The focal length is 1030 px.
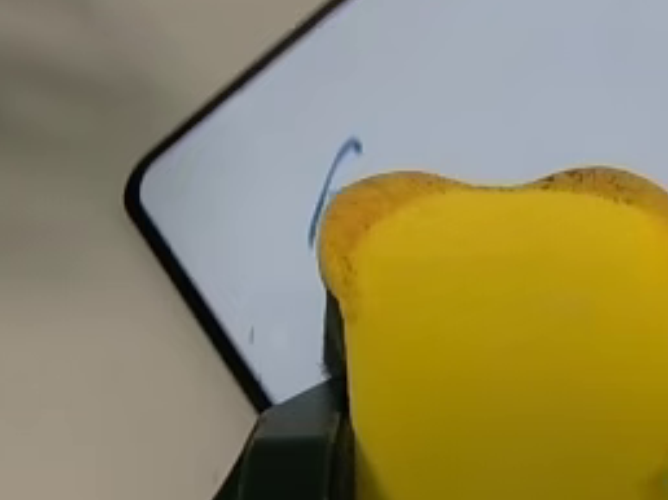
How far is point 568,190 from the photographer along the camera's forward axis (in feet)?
0.31

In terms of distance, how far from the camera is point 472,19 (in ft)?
0.78

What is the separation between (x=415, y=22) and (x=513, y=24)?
0.03 metres

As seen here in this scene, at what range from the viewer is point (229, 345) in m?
0.22

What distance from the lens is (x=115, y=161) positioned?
283 mm

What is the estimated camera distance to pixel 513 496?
8.2cm

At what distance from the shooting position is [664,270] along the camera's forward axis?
92 mm

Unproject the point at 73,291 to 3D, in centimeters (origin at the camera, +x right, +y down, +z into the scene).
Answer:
(-5.9, 1.0, 24.0)

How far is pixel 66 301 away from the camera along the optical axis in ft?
0.78

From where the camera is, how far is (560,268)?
0.09 meters

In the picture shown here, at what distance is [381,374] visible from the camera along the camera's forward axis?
88mm

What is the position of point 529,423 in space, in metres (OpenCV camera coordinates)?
(0.017, 0.015, 0.085)

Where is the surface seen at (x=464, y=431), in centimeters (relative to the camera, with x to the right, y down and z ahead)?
(1.1, 1.5, 8.5)

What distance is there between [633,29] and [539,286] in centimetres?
14.4

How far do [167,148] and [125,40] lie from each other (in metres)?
0.09

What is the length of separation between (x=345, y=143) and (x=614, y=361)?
6.06 inches
